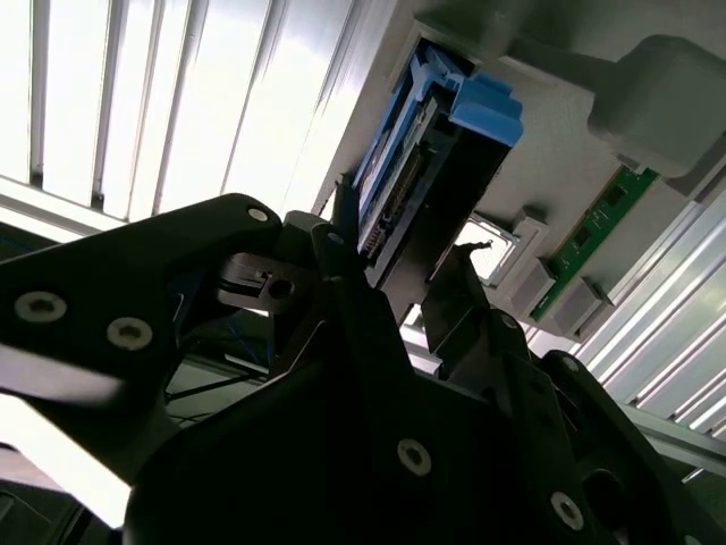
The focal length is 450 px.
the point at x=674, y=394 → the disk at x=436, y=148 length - 14.3 in
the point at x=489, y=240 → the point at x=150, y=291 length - 9.2 in
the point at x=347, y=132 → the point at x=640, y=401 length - 12.6 in
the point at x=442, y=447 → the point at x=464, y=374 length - 1.9 in
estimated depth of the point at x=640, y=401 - 14.4 in
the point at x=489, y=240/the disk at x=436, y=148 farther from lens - the point at x=489, y=240
